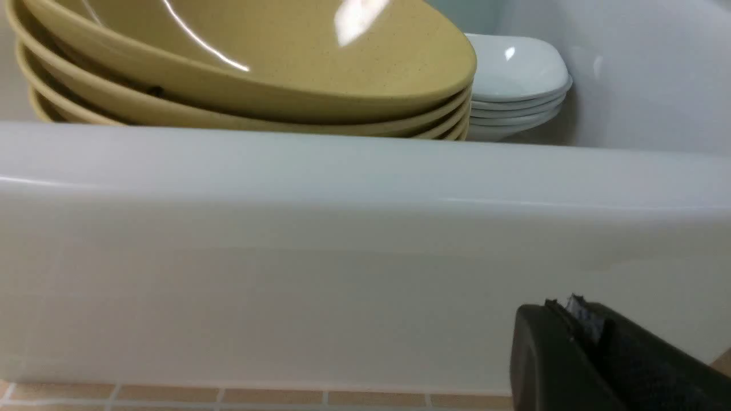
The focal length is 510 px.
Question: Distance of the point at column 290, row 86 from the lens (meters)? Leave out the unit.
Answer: 0.178

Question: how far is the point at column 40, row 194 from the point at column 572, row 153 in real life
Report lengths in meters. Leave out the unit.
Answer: 0.137

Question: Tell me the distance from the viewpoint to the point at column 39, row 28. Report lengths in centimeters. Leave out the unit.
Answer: 19.7

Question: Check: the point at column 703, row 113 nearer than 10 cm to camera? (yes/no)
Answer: No.

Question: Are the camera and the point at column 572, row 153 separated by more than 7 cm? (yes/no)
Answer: Yes.

